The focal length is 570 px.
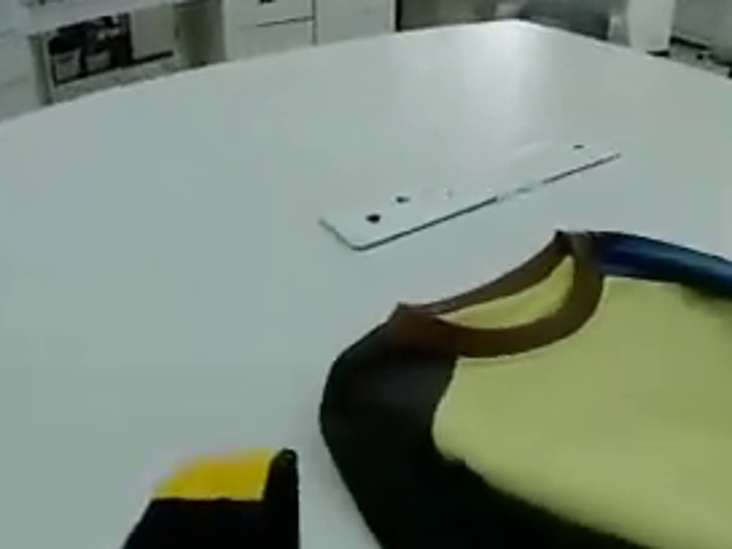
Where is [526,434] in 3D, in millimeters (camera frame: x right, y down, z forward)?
(66, 71, 233)

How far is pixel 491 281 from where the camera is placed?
0.346m

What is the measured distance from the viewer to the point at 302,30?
7.042ft

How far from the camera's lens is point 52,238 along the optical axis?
0.429 metres

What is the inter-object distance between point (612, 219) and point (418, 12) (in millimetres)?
2503

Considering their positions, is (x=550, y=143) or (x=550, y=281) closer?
(x=550, y=281)

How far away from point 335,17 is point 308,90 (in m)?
1.688

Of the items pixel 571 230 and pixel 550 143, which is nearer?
pixel 571 230

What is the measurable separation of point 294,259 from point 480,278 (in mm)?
125

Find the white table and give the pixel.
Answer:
(25, 286)

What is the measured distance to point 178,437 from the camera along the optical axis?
26.1 cm

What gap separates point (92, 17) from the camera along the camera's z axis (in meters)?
1.759

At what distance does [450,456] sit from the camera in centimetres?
21.5

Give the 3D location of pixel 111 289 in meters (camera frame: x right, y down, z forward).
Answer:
(-0.178, 0.014, 0.365)

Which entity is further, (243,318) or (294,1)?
(294,1)

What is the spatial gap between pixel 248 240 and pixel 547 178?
0.819 ft

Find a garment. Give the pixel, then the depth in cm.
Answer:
(684, 434), 22.0 cm

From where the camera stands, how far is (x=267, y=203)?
1.481 feet

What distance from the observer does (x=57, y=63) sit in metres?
3.676
